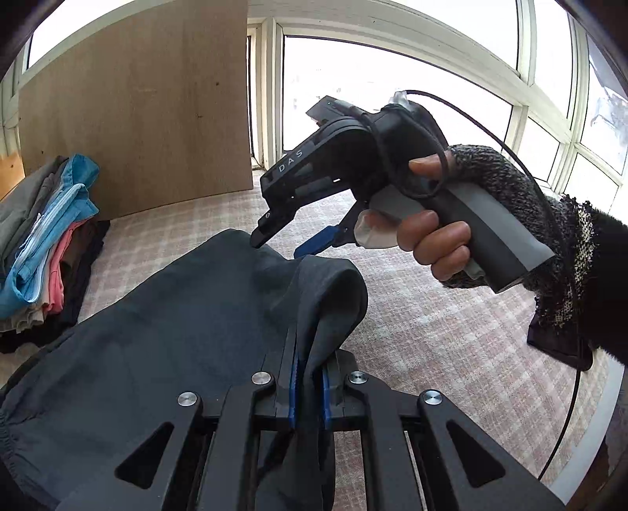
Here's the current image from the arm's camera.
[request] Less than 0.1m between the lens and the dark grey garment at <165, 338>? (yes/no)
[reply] no
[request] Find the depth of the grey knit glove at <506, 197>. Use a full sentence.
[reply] Along the camera's viewing axis, the grey knit glove at <506, 197> is 0.106m out.
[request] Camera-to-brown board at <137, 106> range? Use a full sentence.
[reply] From the lens, the brown board at <137, 106> is about 0.255m away.
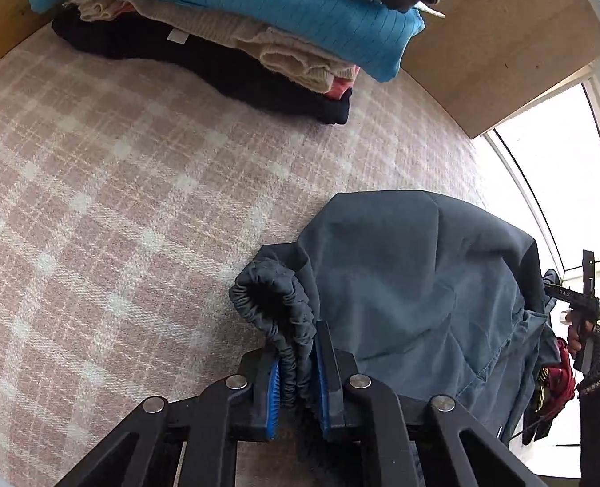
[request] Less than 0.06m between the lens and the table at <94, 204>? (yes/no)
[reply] no
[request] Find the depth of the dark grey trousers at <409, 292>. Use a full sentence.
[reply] Along the camera's viewing axis, the dark grey trousers at <409, 292> are 0.177m out.
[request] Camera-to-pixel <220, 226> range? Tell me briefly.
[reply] From the lens, pixel <220, 226> is about 0.143m away.
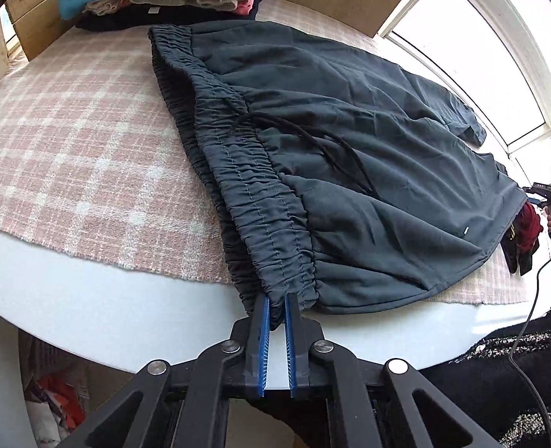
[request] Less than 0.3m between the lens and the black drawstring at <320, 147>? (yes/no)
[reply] yes
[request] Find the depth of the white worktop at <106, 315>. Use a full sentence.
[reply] Along the camera's viewing axis, the white worktop at <106, 315> is 0.115m out.
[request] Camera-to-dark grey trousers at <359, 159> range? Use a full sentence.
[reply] From the lens, the dark grey trousers at <359, 159> are about 0.200m away.
